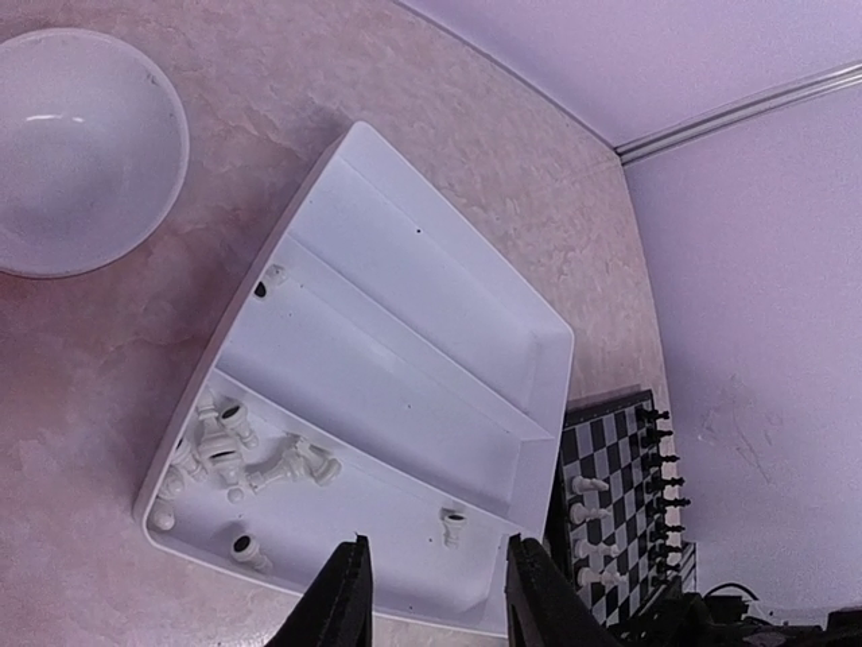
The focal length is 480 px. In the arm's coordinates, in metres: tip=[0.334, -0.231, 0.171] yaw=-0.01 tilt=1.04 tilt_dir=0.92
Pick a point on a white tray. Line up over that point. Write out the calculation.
White tray: pixel (406, 351)
Going straight down, the gripper lands at: (205, 504)
Error right in the picture: about 0.124 m
Error up in the picture: about 0.096 m
Picture right, in the arm's axes = (cos(yaw), sin(yaw)) = (cos(-0.01), sin(-0.01)) = (1.000, -0.010)
Picture up, in the arm's axes = (-sin(yaw), cos(yaw)) = (0.010, 1.000)
Move = error right * picture right + error up * picture up = 0.124 * (1.000, -0.010) + 0.096 * (0.010, 1.000) = (0.125, 0.095) m
Goal = tip + move = (0.334, -0.231) + (0.125, 0.095) = (0.459, -0.136) m
Distance to move = sqrt(0.125^2 + 0.095^2) = 0.157 m
Lined up already (within 0.02 m)? 0.157 >= 0.02, so no
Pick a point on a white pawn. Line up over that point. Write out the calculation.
White pawn: pixel (579, 512)
Going straight down, the gripper lands at: (205, 504)
Error right in the picture: about 0.321 m
Error up in the picture: about -0.026 m
Picture right, in the arm's axes = (cos(yaw), sin(yaw)) = (cos(-0.01), sin(-0.01)) = (1.000, -0.010)
Picture up, in the arm's axes = (-sin(yaw), cos(yaw)) = (0.010, 1.000)
Move = error right * picture right + error up * picture up = 0.321 * (1.000, -0.010) + (-0.026) * (0.010, 1.000) = (0.321, -0.029) m
Goal = tip + move = (0.334, -0.231) + (0.321, -0.029) = (0.655, -0.260) m
Distance to move = sqrt(0.321^2 + (-0.029)^2) = 0.322 m
Lined up already (within 0.02 m)? 0.322 >= 0.02, so no
